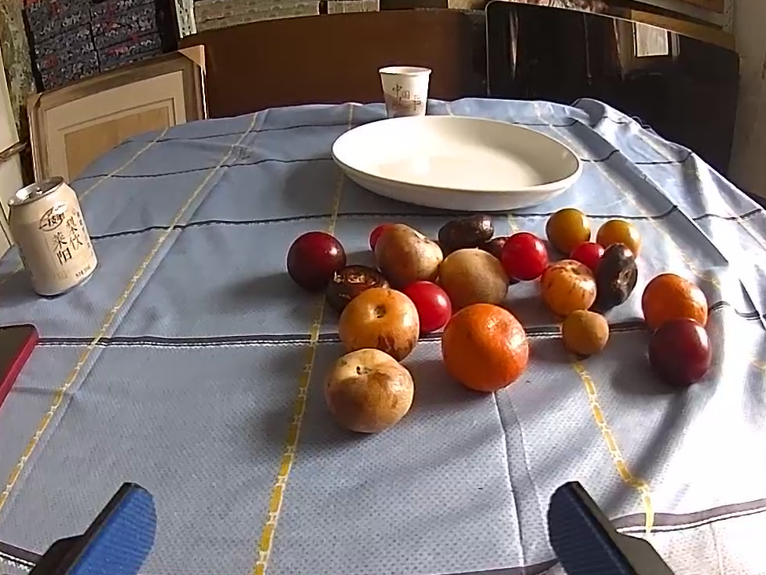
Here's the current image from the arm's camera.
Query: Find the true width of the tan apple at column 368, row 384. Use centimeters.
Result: 4.1 cm
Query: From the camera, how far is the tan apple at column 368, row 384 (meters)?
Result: 0.219 m
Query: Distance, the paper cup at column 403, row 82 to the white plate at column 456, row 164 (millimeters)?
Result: 191 mm
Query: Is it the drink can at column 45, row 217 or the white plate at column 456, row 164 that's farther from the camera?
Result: the white plate
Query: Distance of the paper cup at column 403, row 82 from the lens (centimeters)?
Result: 58.7 cm
